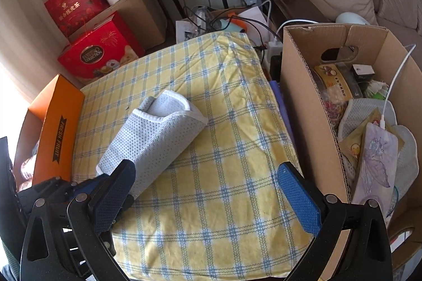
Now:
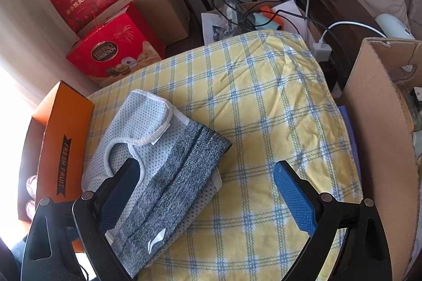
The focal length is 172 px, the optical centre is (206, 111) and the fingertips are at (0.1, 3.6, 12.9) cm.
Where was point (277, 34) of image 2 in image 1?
[226, 34]
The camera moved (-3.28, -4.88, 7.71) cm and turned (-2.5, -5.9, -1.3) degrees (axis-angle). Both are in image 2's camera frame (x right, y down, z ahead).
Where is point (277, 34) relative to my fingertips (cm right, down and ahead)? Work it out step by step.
Same point in image 1: (226, 34)
Lens distortion: too large to triangulate
Depth ≈ 22.9 cm
Right of the camera ≈ 10.9 cm
Down from the camera ≈ -11.9 cm
Offset = (right, down, depth) − fingertips = (10.9, -11.9, 22.9) − (0.1, 3.6, 12.9) = (10.8, -15.5, 10.0) cm
Would closing now pinch that exact spot? no
